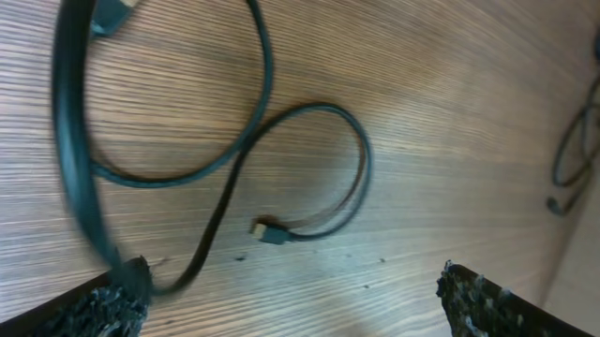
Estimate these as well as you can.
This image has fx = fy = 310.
[request] Please estimate how far the spot at pixel [464, 250] lies from the spot at pixel [503, 195]. (in inches)
[reply] 4.1 in.
[request] How far is the spot at pixel [74, 316] from me, looking through this camera (inches)?
[reply] 2.5 in.
[request] The spot at pixel [562, 196] is how far from the camera (inches)?
[reply] 22.6 in.
[request] Range to the spot at pixel [503, 195] (inches)?
[reply] 17.5 in.
